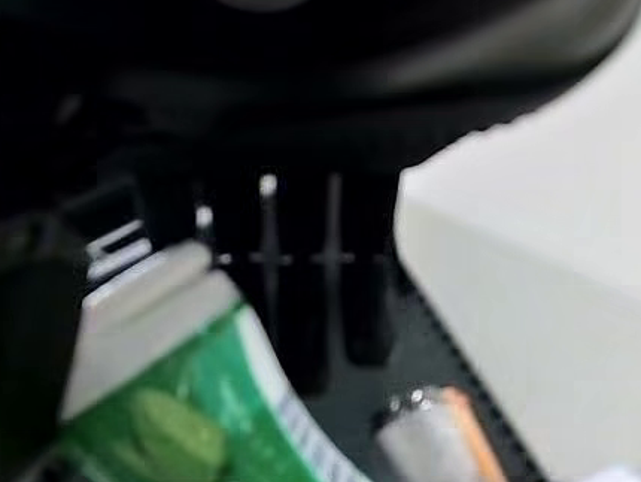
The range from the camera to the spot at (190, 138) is 0.071 metres.
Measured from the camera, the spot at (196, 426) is 0.066 metres away.
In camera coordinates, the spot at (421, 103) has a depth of 0.064 metres.
